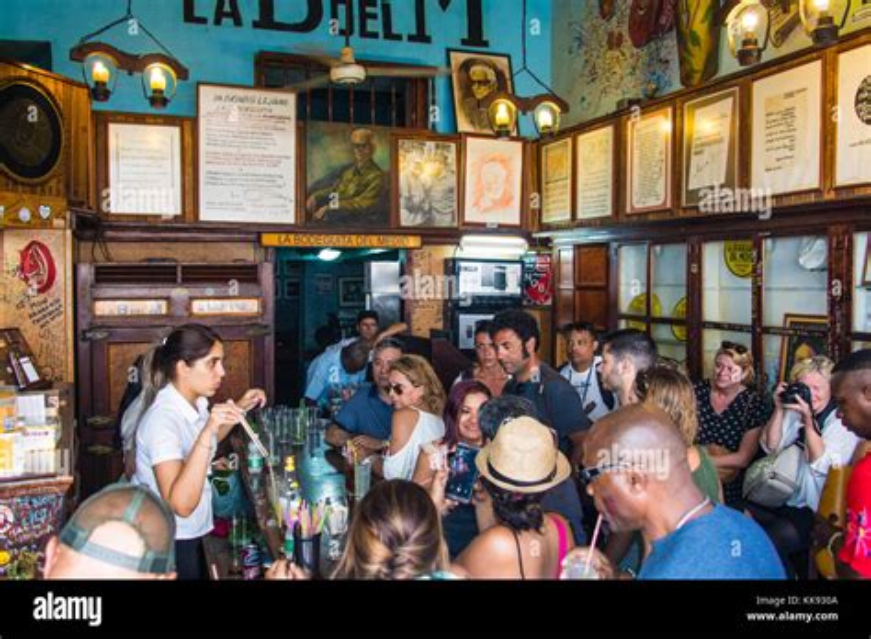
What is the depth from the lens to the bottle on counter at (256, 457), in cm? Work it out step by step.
Opposite edges: (251, 441), (251, 474)
True size across the view ≈ 19.3 cm
Size in pixels = 474 − 441 = 33 px
Focal length ≈ 770 px
Depth = focal length × true size ÷ size in pixels = 770 × 19.3 ÷ 33 = 450.3 cm
